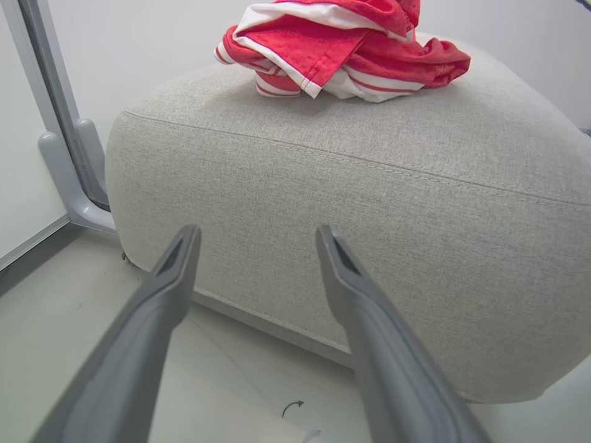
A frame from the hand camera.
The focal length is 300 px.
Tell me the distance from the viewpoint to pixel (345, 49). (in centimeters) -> around 25.6 cm
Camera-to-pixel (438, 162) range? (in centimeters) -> around 25.0 cm
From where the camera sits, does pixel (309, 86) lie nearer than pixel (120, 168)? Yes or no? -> yes
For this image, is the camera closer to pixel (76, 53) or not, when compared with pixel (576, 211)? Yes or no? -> no
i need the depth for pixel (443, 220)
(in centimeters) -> around 24.4 cm
